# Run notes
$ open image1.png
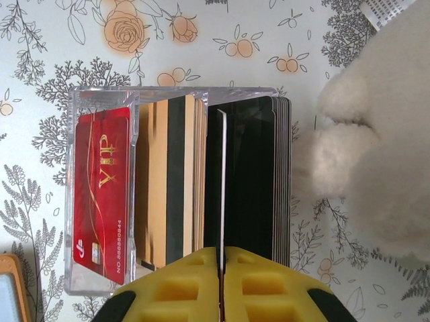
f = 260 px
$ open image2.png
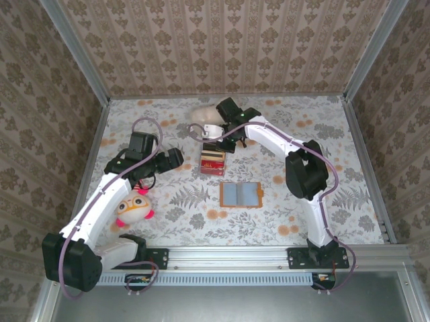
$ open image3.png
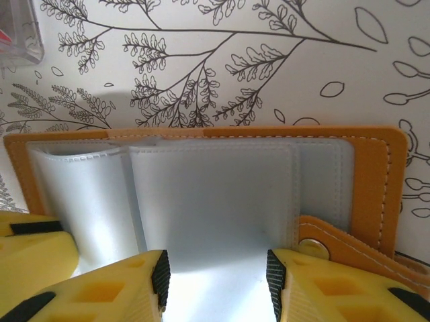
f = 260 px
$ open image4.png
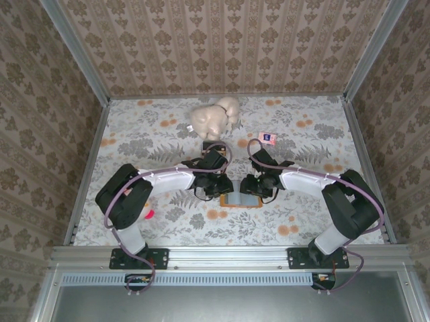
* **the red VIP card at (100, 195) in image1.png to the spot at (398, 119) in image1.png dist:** 16.2 centimeters
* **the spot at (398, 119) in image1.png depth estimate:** 13.3 centimeters
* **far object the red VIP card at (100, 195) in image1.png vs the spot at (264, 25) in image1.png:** The spot at (264, 25) in image1.png
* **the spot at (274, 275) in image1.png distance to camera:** 7.0 centimeters
